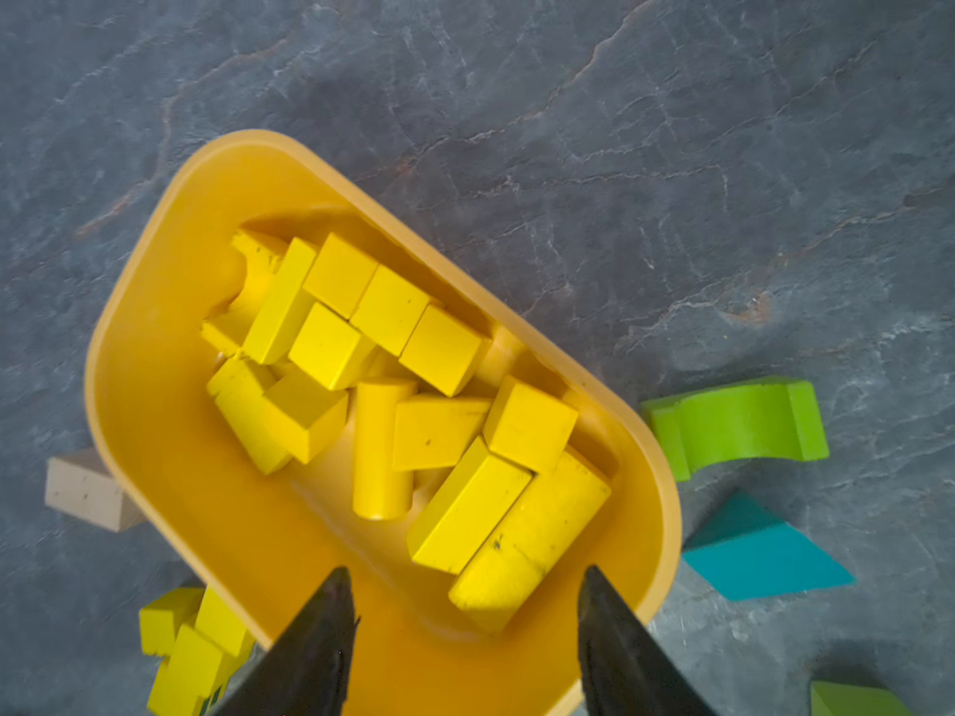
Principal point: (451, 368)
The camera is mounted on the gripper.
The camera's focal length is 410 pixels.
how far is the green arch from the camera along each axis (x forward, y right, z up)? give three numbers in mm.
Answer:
(175, 117, -27)
